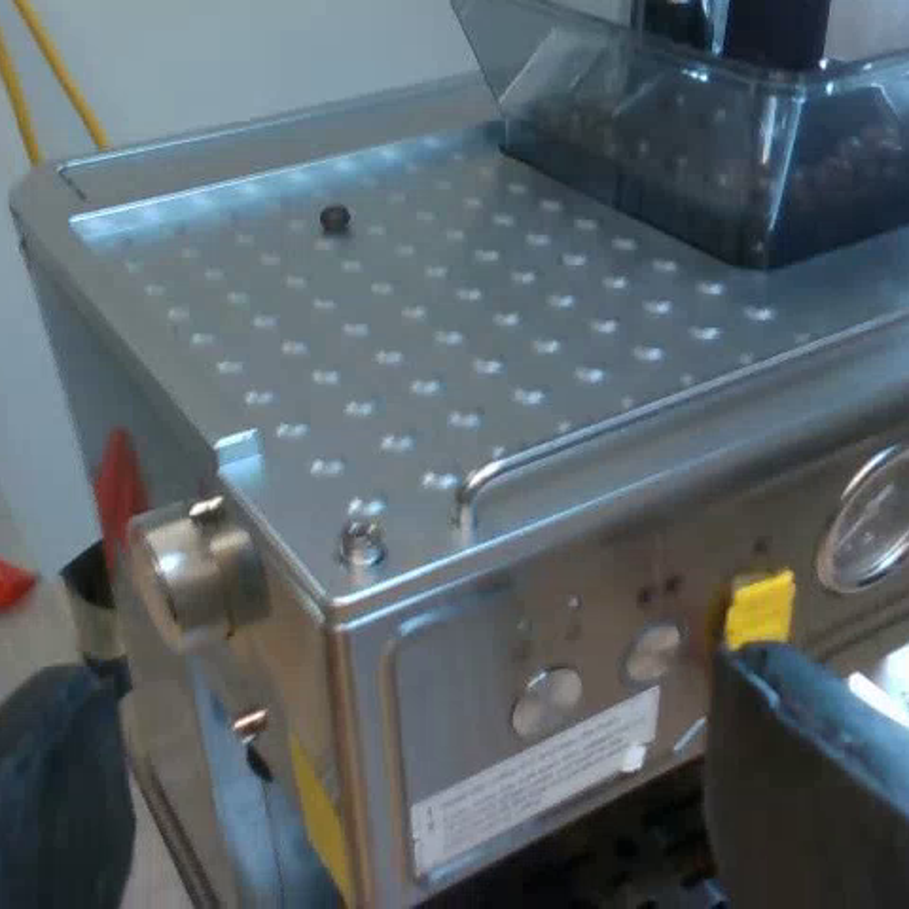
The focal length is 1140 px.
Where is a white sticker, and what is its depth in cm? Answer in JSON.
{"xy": [533, 796], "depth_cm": 26.2}
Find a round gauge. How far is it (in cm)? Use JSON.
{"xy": [883, 516], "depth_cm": 27.6}
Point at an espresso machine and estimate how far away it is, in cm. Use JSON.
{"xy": [391, 341], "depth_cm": 29.3}
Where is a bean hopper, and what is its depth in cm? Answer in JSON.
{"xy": [712, 133], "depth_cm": 31.1}
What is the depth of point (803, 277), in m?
0.306
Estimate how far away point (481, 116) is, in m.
0.409
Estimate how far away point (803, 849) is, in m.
0.100
